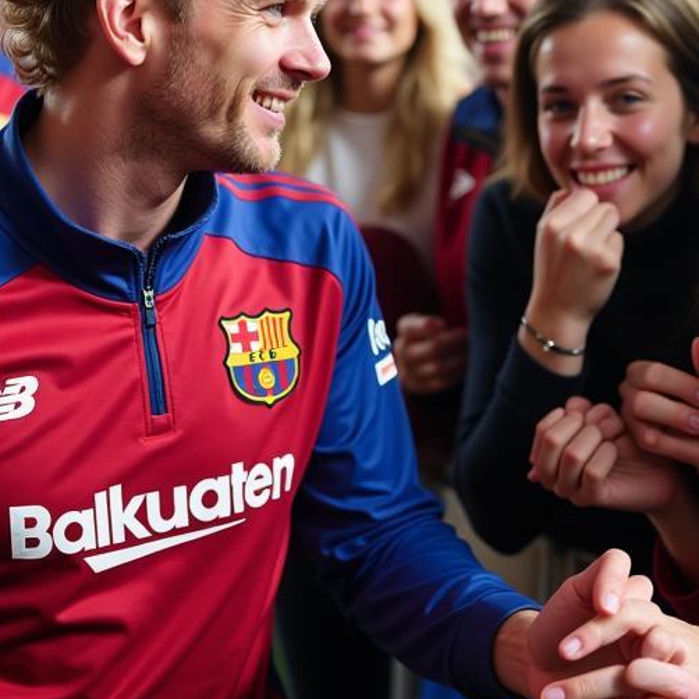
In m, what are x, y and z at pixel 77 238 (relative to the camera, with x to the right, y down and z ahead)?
(-0.31, -0.13, 1.46)

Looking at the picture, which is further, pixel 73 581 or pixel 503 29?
pixel 503 29

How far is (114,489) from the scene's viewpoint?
150 centimetres

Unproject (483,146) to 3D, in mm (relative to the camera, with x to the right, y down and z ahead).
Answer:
(278, -419, 2607)

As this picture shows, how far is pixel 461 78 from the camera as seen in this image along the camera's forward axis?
2937 mm

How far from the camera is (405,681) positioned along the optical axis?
2.29m

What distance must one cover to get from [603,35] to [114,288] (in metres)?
0.94

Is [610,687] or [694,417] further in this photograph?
[694,417]

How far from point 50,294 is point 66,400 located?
4.8 inches

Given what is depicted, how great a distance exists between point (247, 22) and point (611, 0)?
0.78 m

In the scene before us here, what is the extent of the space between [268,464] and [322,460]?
0.45 feet

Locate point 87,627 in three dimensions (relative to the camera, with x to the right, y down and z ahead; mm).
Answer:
(-296, 313, 1508)

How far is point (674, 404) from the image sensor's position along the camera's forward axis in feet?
5.19

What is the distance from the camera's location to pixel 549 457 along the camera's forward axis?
5.45ft

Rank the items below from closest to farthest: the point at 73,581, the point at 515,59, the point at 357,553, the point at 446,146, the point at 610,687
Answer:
1. the point at 610,687
2. the point at 73,581
3. the point at 357,553
4. the point at 515,59
5. the point at 446,146

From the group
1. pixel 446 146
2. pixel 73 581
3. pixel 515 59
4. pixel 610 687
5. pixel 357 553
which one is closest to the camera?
pixel 610 687

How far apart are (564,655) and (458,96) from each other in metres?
1.85

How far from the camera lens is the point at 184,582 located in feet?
5.15

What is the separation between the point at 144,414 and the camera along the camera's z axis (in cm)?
153

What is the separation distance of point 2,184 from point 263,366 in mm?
384

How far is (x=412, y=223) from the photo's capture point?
2.74 metres

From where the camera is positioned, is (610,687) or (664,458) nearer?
(610,687)

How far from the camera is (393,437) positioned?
181 cm
